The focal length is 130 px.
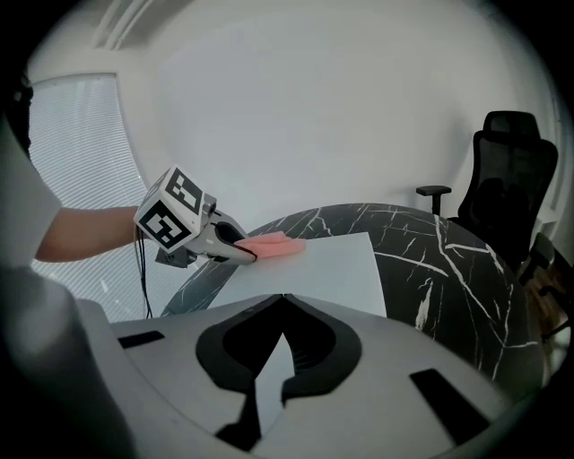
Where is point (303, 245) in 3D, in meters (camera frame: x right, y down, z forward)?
(0.029, 0.032, 0.240)

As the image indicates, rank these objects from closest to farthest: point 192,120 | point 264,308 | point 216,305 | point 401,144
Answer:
1. point 264,308
2. point 216,305
3. point 401,144
4. point 192,120

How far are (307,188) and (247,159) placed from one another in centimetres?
38.5

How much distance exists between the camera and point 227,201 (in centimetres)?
89.3

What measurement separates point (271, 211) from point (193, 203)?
72.2 centimetres

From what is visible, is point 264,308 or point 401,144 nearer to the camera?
point 264,308

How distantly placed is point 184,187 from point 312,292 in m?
0.205

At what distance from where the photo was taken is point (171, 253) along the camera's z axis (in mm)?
149

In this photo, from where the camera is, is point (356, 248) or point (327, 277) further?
point (356, 248)

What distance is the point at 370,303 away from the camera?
0.115m

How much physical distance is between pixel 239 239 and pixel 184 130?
3.354ft

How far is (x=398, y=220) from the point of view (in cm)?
28.4

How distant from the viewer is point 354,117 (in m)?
0.512

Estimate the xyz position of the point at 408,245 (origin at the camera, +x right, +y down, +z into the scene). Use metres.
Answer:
(0.240, 0.035, 0.215)

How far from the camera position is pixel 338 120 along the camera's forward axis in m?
0.537

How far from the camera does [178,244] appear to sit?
0.456ft

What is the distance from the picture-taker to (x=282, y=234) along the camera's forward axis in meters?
0.243
